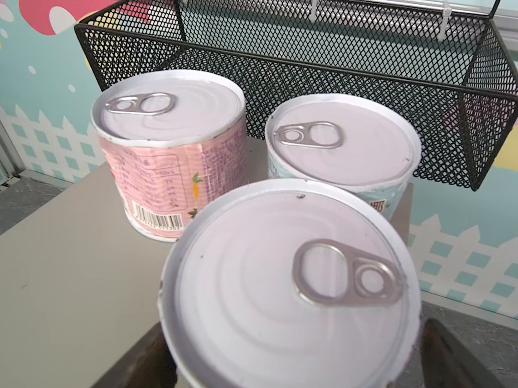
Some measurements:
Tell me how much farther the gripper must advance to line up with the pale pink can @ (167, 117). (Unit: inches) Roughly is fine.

3

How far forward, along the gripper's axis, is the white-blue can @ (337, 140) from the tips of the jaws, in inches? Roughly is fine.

3

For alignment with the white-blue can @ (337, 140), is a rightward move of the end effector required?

yes

